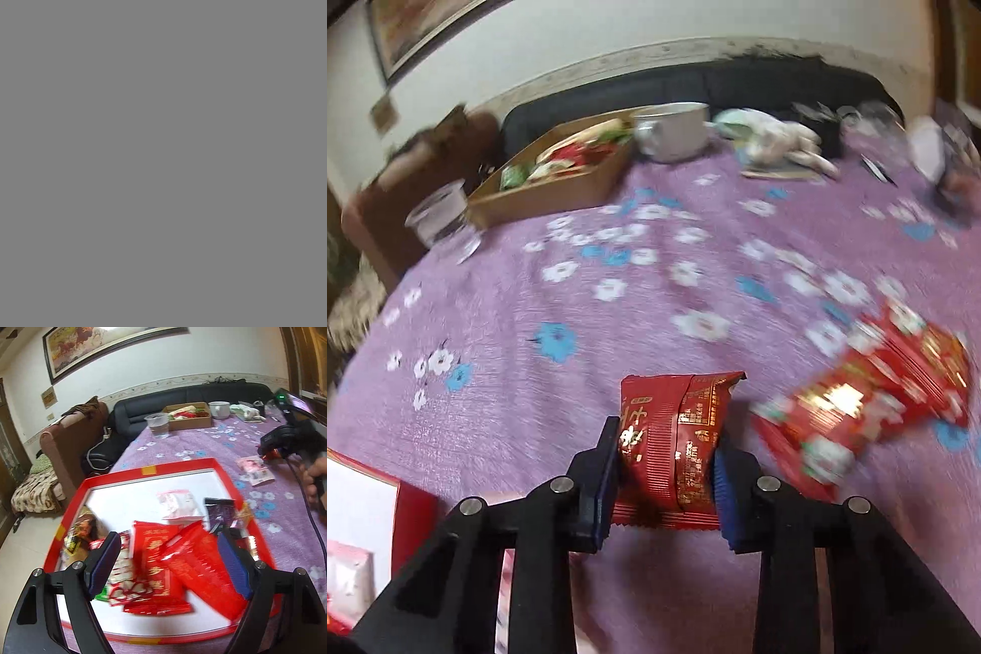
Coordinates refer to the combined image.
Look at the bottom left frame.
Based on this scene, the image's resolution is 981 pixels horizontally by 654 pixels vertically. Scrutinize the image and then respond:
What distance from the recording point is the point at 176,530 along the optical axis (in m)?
0.176

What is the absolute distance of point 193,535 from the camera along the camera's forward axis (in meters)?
0.141

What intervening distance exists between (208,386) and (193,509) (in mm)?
1610

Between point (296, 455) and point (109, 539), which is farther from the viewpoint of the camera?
point (296, 455)

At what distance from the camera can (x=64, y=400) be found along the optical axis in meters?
1.613

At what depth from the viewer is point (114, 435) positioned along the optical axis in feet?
4.927

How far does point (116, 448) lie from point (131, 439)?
0.245 meters

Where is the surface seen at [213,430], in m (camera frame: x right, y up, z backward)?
(0.163, 0.198, -0.462)

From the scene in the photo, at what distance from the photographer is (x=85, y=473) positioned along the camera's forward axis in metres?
1.317

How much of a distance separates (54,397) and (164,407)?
68.09 inches

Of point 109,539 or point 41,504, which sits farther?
point 41,504

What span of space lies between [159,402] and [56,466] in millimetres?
1158

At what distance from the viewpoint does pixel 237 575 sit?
0.231ft

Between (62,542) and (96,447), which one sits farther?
(96,447)

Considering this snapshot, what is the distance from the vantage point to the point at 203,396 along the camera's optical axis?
4.302 ft

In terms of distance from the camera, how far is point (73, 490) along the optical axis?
124.9cm

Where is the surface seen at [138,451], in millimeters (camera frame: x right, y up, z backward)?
(-71, 109, -420)
